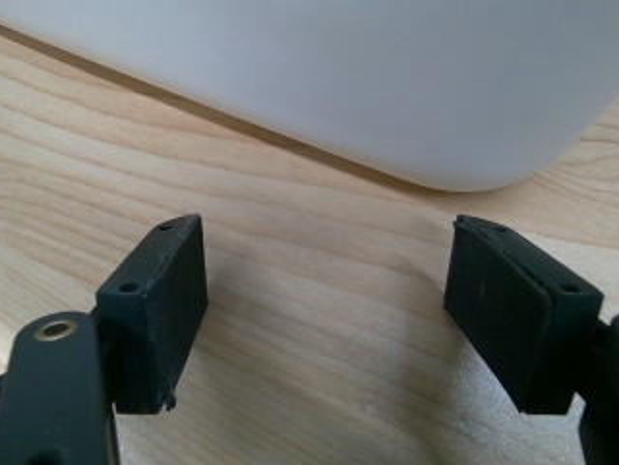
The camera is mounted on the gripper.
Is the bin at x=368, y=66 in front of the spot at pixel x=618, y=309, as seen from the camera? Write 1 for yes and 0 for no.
1
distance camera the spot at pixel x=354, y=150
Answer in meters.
~0.110 m
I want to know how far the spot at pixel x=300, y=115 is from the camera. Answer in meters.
~0.107 m
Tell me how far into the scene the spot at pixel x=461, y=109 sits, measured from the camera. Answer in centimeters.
~8.7 cm
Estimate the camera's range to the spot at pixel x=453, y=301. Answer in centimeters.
~10.0 cm
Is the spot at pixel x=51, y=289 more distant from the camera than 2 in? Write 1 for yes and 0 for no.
1
